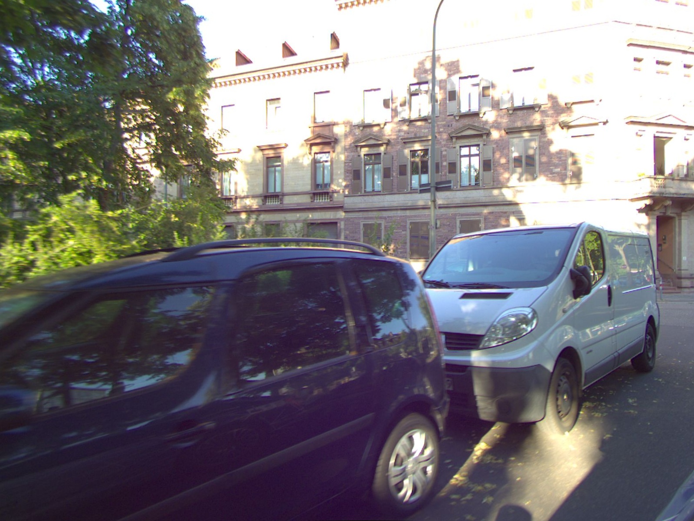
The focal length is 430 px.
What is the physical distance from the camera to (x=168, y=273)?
1961 millimetres

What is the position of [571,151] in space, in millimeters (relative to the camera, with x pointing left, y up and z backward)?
(-11410, 5348, -21454)

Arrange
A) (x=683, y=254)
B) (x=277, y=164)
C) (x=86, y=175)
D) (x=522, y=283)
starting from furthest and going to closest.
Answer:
(x=277, y=164)
(x=683, y=254)
(x=86, y=175)
(x=522, y=283)

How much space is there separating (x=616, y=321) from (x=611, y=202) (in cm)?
1914

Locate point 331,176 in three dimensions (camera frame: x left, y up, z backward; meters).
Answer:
(0.94, 4.91, -26.03)

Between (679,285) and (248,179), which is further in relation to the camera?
(248,179)

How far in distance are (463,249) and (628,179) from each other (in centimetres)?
2060

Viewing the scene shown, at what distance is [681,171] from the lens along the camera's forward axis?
20665mm

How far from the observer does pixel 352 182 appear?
25476mm

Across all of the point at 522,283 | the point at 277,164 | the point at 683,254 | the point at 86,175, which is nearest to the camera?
the point at 522,283

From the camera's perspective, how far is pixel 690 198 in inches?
825

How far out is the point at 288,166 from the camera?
27.1 metres

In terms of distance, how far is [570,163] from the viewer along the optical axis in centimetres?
2145

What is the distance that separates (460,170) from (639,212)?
9016 millimetres

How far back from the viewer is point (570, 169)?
70.4ft

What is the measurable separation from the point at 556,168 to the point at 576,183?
1.21 metres

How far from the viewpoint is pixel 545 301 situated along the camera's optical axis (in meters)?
3.71

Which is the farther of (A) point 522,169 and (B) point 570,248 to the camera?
(A) point 522,169

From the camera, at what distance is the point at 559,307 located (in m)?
3.80

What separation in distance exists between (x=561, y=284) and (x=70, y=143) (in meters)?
13.7

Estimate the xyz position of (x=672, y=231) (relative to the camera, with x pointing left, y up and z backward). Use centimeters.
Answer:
(-1696, 147, -2182)

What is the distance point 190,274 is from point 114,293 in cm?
33

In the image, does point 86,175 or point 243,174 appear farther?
point 243,174
